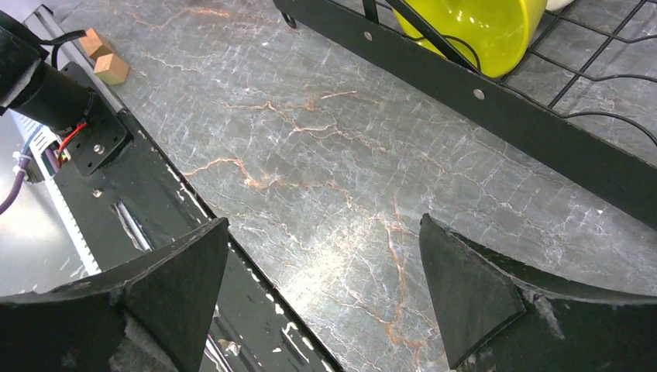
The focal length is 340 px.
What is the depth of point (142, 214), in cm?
33.2
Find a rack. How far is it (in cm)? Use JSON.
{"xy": [551, 129], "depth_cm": 18.2}
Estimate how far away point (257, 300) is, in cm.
26.6
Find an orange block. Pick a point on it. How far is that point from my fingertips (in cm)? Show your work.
Where the fingertips would meet: pixel (323, 225), depth ≈ 15.0 cm
Orange block: pixel (110, 70), depth ≈ 40.3 cm
Forward = object depth - fingertip depth = 40.3 - 15.0 = 25.3 cm
Right of the fingertips ≈ -26.1 cm
Down from the fingertips ≈ -15.9 cm
Total distance = √(forward² + right² + down²) = √(25.3² + (-26.1)² + (-15.9)²) = 39.7 cm
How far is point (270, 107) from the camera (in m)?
0.332
